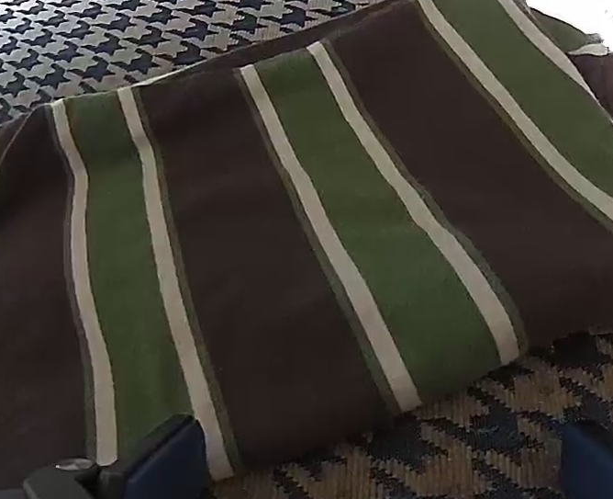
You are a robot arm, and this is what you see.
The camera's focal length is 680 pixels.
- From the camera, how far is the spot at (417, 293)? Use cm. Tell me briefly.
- Maybe 18 cm.
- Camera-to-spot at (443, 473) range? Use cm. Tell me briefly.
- Its depth is about 16 cm.
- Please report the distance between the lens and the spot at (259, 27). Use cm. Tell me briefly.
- 33 cm.
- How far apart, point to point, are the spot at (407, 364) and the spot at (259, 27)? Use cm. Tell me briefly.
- The distance is about 22 cm.
